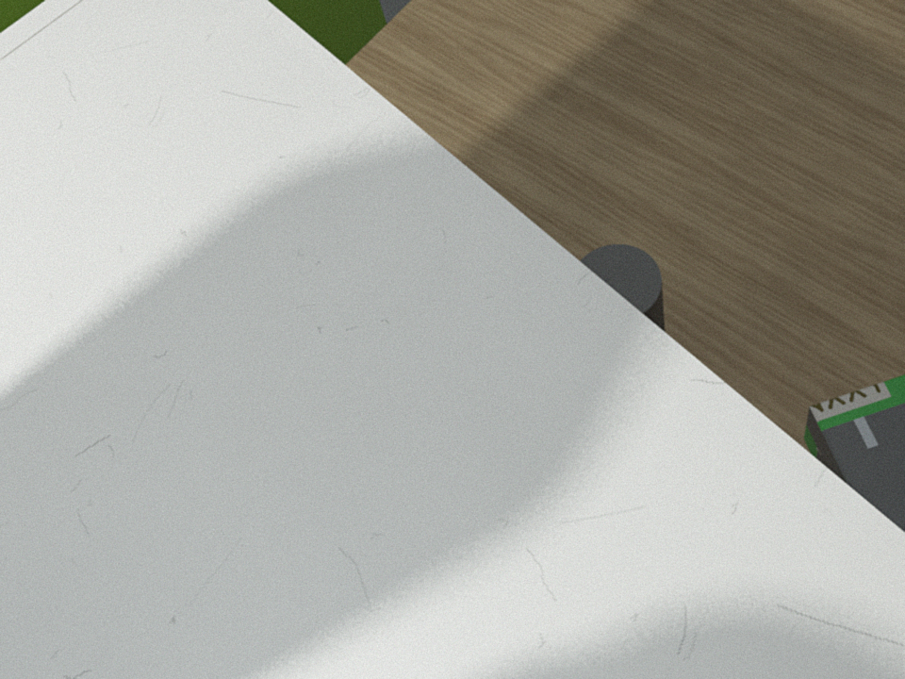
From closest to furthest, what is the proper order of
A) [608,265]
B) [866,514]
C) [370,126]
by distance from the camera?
1. [866,514]
2. [370,126]
3. [608,265]

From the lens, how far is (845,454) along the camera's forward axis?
0.419 metres

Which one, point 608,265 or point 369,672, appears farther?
point 608,265

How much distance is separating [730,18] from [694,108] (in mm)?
55

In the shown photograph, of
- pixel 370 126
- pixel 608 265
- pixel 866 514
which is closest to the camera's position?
pixel 866 514

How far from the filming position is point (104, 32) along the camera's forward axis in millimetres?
292

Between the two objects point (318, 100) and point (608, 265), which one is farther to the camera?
point (608, 265)

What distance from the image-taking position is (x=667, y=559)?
20.5cm

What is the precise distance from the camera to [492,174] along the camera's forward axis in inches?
21.34

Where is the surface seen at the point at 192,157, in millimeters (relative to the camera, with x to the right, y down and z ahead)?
(-58, -41, 267)

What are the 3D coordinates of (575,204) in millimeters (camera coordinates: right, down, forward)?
(54, -60, 526)

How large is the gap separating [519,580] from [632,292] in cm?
26.0

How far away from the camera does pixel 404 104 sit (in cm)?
57.1

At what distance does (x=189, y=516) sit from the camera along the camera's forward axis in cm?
22.5

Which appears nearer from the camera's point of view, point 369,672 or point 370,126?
point 369,672

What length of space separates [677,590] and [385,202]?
0.101 m

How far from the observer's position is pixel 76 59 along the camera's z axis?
0.948 feet

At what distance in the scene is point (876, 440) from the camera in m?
0.419

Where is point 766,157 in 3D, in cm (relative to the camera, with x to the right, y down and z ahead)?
(13.7, -7.9, 51.9)

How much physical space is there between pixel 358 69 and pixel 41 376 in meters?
0.370

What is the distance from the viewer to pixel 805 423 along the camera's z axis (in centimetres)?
45.9

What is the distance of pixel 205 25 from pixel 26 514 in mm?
124
